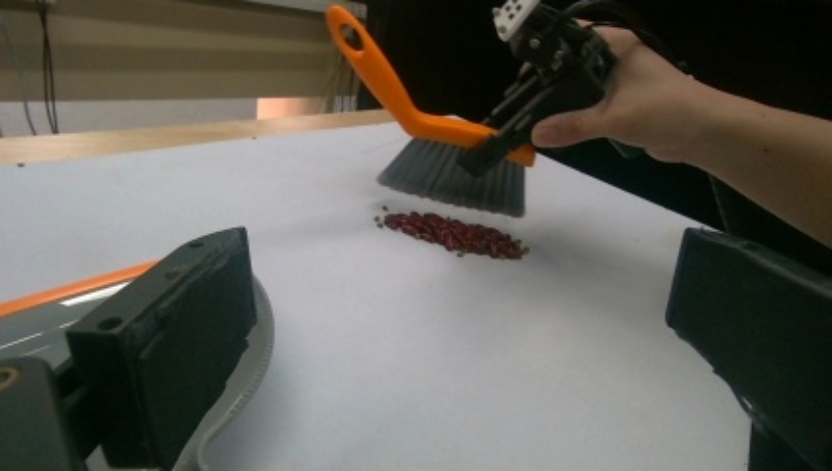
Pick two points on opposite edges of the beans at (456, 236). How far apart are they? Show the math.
True span ≈ 13.9 cm
Endpoints: (375, 218), (524, 252)
Apparent span = √((524 - 375)² + (252 - 218)²) = 153 px
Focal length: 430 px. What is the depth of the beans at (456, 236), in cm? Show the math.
Distance = focal length · true span / apparent span = 430 · 13.9 / 153 = 39.1 cm
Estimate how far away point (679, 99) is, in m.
0.30
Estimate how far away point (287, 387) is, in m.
0.21
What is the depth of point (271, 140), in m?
0.48
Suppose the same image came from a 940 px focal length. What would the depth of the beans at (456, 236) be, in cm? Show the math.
Distance = focal length · true span / apparent span = 940 · 13.9 / 153 = 85.4 cm
